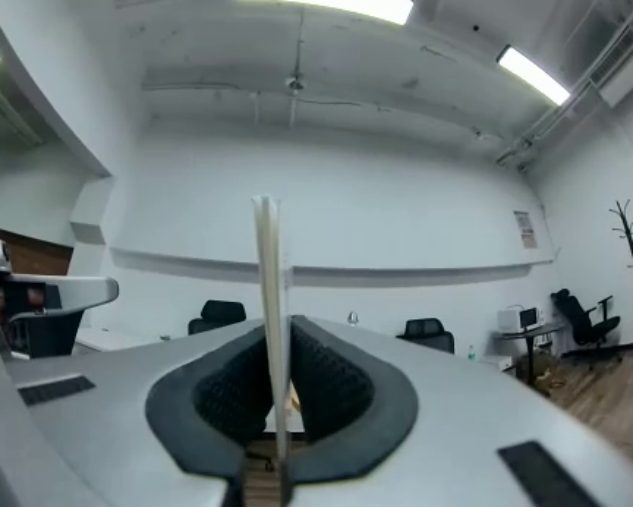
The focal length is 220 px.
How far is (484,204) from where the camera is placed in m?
2.637

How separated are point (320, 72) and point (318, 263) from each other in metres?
1.988

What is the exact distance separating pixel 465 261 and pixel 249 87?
299.9cm

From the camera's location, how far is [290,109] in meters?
2.021

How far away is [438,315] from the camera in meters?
2.229

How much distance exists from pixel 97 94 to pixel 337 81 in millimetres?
2444

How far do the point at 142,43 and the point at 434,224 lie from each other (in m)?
3.746

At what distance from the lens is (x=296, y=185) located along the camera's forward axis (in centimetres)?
211.8

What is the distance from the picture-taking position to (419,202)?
2387 mm

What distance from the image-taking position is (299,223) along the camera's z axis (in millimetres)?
2022

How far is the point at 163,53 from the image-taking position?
1.358 meters

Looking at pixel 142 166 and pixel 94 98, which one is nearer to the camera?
pixel 94 98

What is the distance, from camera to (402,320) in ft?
7.007

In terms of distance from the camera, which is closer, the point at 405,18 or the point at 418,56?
the point at 405,18

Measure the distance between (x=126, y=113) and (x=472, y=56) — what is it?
12.538ft

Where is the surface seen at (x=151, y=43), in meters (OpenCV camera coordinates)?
(-1.647, -2.066, 1.217)

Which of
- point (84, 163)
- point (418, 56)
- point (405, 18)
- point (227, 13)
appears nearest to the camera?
point (405, 18)

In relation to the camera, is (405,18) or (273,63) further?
(273,63)

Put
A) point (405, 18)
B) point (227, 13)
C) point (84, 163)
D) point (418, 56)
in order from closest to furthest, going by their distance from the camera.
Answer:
1. point (405, 18)
2. point (227, 13)
3. point (84, 163)
4. point (418, 56)

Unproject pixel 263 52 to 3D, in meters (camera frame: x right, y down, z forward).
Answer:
(-0.485, -1.962, 1.568)

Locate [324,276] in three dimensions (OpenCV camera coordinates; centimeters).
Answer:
(7.6, 21.2, 208.6)

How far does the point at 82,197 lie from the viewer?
4.664ft

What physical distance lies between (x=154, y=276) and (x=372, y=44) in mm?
3093
